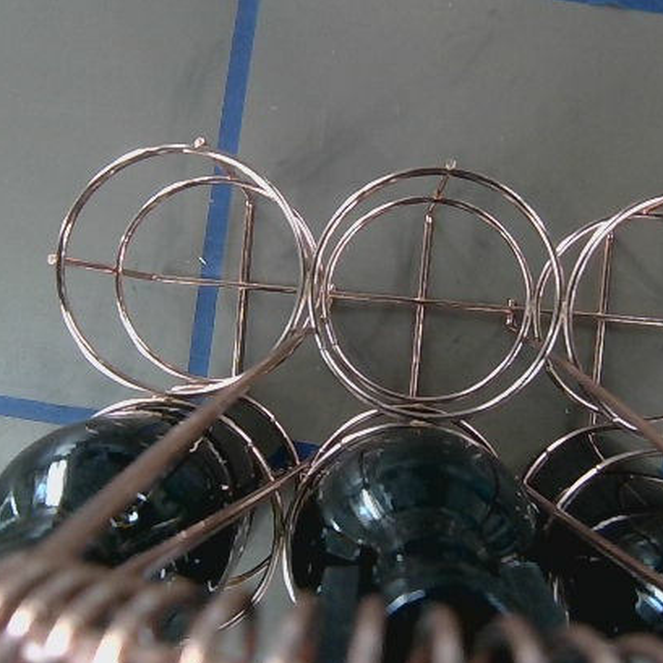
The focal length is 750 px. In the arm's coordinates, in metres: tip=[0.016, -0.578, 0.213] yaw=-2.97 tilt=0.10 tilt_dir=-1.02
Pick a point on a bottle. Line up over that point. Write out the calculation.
Bottle: at (660, 521)
Where the gripper would land: (417, 454)
Error right in the image ≈ 0.071 m
Error up in the image ≈ 0.001 m
Image right, in the arm's axes = (cos(yaw), sin(yaw)) = (cos(-2.97), sin(-2.97)) = (-0.985, -0.171)
Image up, in the arm's axes = (-sin(yaw), cos(yaw)) = (0.171, -0.985)
Move = error right · image right + error up · image up = 0.071 · (-0.985, -0.171) + 0.001 · (0.171, -0.985) = (-0.070, -0.013) m
Goal = tip + move = (0.016, -0.578) + (-0.070, -0.013) = (-0.054, -0.591) m
Length of the move = √((-0.070)² + (-0.013)²) = 0.071 m
Lined up to begin with (within 0.02 m)? 0.071 ≥ 0.02, so no
